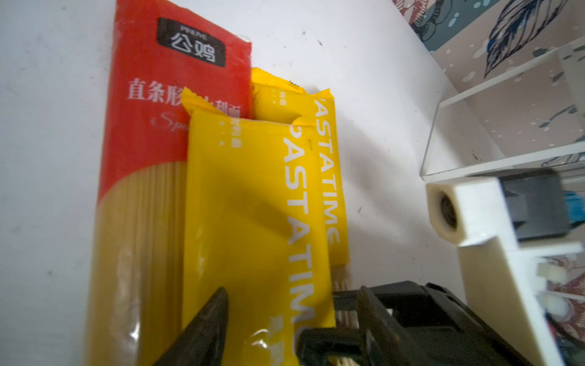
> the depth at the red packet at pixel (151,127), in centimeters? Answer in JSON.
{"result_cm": 11.0}
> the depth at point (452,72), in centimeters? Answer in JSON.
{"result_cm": 51.2}
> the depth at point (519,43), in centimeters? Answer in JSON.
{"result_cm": 43.6}
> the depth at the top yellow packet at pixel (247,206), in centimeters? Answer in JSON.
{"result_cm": 11.2}
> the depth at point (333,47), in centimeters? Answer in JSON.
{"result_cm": 26.4}
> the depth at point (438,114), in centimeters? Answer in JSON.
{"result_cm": 40.1}
